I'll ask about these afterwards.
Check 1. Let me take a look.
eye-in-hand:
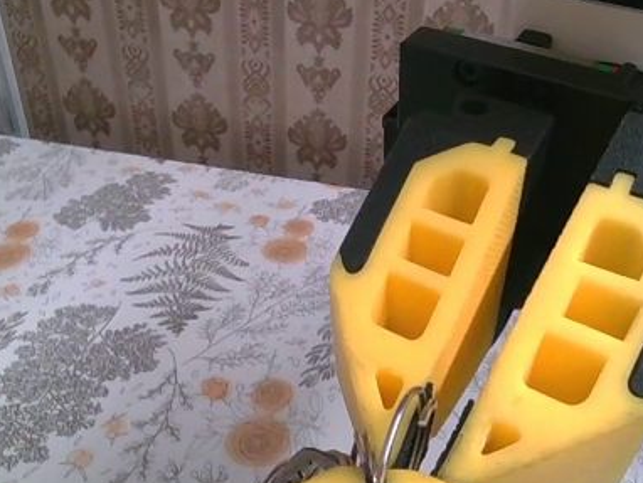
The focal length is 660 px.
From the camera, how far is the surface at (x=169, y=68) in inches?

Approximately 29.4 inches.

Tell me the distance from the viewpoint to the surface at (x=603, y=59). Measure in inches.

Approximately 5.7 inches.

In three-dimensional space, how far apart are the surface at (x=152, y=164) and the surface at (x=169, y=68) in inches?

Approximately 4.4 inches.

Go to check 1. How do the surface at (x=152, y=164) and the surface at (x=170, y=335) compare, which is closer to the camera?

The surface at (x=170, y=335).

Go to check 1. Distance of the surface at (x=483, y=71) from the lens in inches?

Approximately 5.4 inches.

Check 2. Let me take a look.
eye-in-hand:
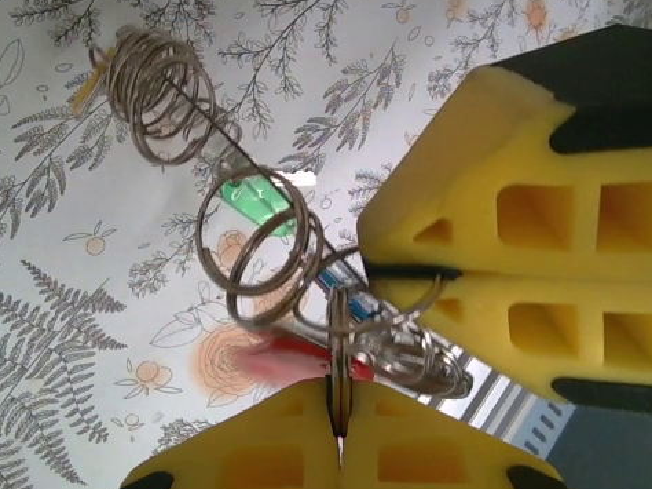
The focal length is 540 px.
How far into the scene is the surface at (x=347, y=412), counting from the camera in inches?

Approximately 3.2 inches.

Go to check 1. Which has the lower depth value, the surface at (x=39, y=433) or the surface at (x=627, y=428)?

The surface at (x=627, y=428).

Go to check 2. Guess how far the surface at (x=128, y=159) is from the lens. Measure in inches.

Approximately 9.9 inches.

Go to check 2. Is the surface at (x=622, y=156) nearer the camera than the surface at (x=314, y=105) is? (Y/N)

Y.

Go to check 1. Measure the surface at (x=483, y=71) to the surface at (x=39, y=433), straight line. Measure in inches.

Approximately 14.9 inches.

